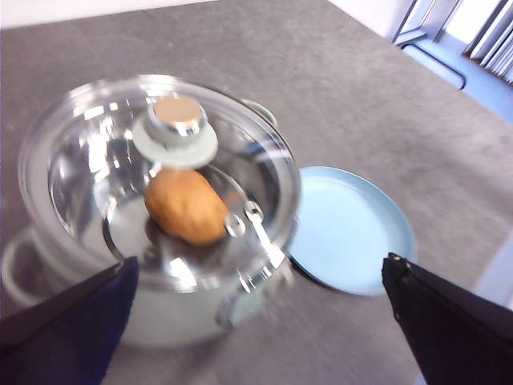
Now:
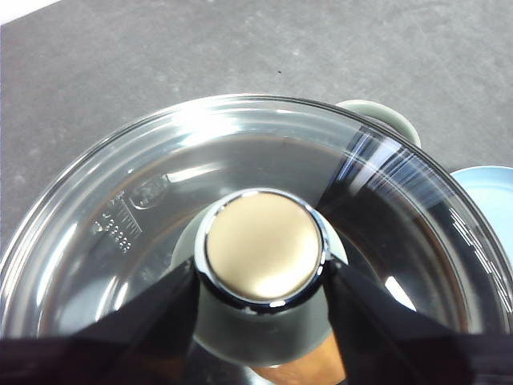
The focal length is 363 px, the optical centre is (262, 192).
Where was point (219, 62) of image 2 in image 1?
hidden
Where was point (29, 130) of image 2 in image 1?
[20, 98]
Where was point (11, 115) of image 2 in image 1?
[7, 86]
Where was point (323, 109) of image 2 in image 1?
[226, 97]
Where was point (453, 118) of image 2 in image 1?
[320, 144]
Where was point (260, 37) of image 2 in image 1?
[202, 74]
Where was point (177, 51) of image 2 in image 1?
[140, 71]
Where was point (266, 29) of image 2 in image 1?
[207, 70]
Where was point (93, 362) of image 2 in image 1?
on the gripper
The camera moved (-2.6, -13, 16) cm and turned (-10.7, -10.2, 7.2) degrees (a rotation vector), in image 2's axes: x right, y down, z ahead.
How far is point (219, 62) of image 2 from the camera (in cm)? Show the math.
Same point in image 1: hidden, so can't triangulate
Depth by eye ≈ 43.6 cm
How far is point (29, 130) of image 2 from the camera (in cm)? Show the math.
Same point in image 1: (20, 98)
Lens distortion: small
Without the rotation = (20, 98) rotated by (10.7, 10.2, -7.2) degrees = (81, 62)
Shift in y = 62 - 130 = -68 px
Pixels from centre = 62 - 192 = -130 px
Depth = (focal length * move down - pixels from centre * move ahead) / shift = (363 * (-13) - (-130) * 16) / (-68) = (-4719 - (-2080)) / (-68) = -2639 / (-68) = 38.8 cm
